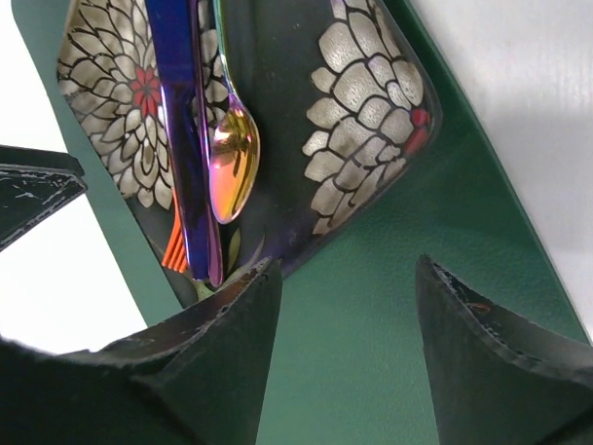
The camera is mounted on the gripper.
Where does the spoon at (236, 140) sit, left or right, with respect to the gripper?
left

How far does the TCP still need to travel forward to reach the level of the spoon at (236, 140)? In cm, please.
6.4 centimeters

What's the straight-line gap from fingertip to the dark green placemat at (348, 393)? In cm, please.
10.4 centimeters

